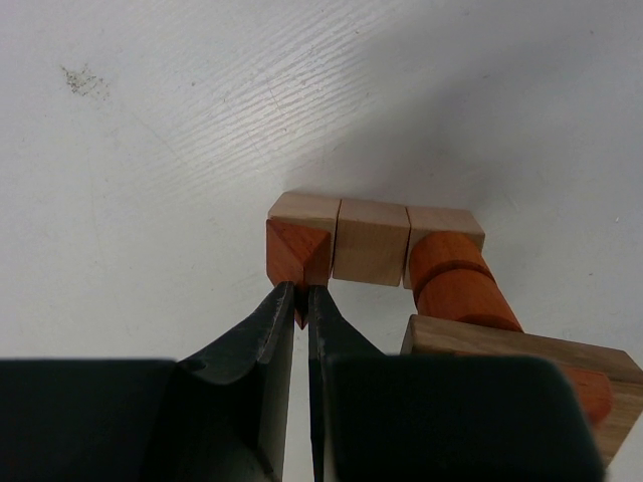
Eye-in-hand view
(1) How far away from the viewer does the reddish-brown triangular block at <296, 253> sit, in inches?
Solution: 5.8 in.
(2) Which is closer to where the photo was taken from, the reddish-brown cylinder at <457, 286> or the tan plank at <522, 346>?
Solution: The tan plank.
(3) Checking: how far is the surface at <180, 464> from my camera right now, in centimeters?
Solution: 4.5 cm.
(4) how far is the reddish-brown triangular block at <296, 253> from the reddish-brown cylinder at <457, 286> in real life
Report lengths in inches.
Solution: 2.3 in.
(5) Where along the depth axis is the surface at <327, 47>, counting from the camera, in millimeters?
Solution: 164 mm.
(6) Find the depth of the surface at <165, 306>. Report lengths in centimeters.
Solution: 23.0 cm.
